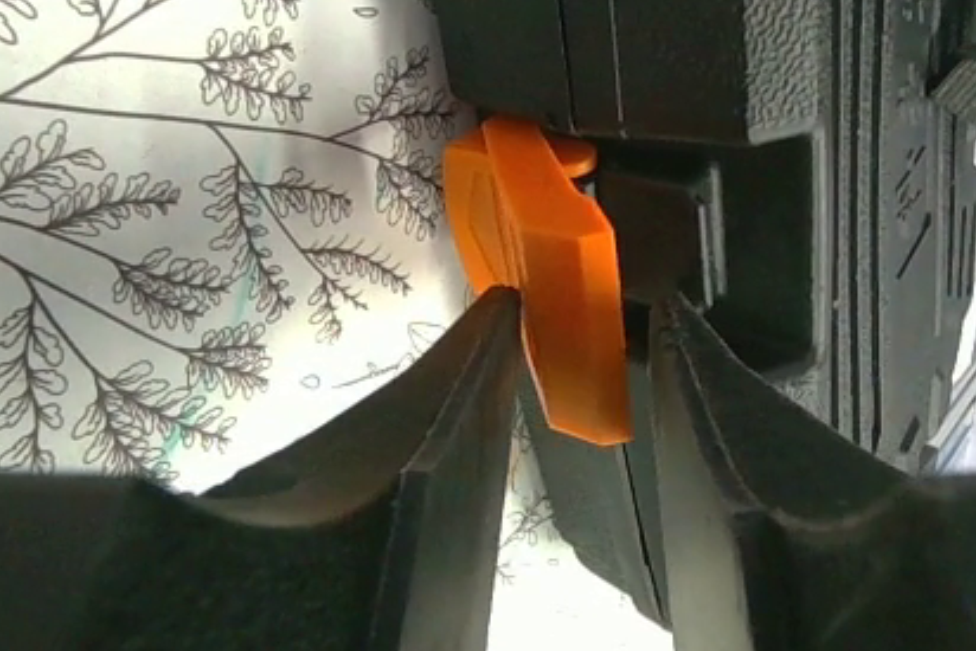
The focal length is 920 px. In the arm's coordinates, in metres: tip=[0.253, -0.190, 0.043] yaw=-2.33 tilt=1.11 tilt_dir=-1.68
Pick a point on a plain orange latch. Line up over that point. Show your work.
Plain orange latch: pixel (531, 235)
Where the gripper would land: (422, 262)
Gap right in the picture: about -0.017 m, after correcting for the viewing angle (in raw pixels, the point is right of the landing spot)
Gap up in the picture: about 0.017 m
Picture right, in the arm's axes = (cos(yaw), sin(yaw)) = (cos(-2.33), sin(-2.33)) = (-0.688, -0.725)
Picture up, in the arm's axes = (-sin(yaw), cos(yaw)) = (0.725, -0.688)
Move = gap right * picture right + gap up * picture up = -0.017 * (-0.688, -0.725) + 0.017 * (0.725, -0.688) = (0.024, 0.001) m
Target = tip + move = (0.253, -0.190) + (0.024, 0.001) = (0.277, -0.189) m
Length of the move = sqrt(0.024^2 + 0.001^2) = 0.024 m
Lined up already (within 0.02 m)? 0.024 >= 0.02, so no
